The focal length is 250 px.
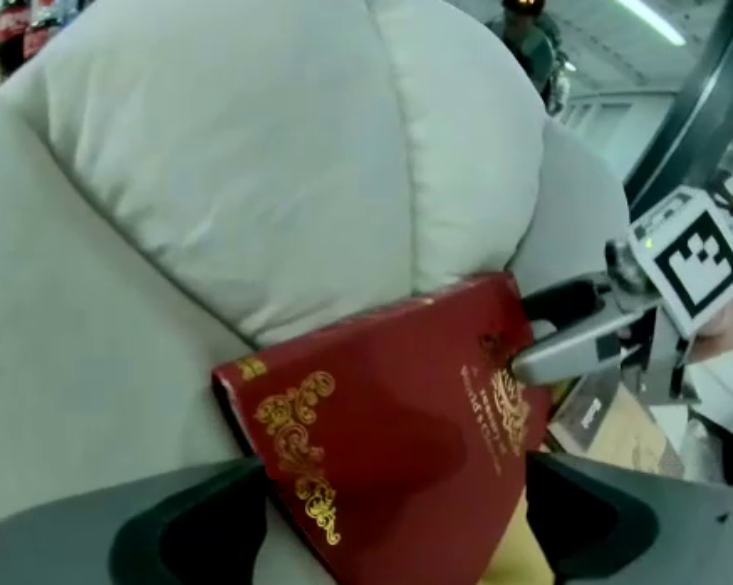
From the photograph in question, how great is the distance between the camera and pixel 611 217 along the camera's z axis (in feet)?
0.87

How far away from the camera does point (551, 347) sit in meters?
0.14

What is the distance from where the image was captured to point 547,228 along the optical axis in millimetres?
259

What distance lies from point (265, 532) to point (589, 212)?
441mm

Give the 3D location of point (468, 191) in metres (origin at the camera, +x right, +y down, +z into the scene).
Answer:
(0.089, -0.093, 0.213)

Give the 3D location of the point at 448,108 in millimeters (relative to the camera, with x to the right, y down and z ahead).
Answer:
(62, -152, 181)

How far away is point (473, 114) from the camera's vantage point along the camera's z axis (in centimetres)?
18.9

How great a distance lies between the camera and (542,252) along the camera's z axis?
26.6 centimetres

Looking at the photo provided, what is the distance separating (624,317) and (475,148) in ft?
0.59

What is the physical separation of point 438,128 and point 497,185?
0.09m

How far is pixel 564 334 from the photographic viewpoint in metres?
0.14

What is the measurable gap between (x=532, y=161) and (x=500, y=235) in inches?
3.90

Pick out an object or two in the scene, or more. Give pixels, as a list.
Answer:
- brown box (626, 441)

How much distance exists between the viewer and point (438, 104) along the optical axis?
178 millimetres

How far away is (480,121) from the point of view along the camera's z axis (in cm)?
19.4
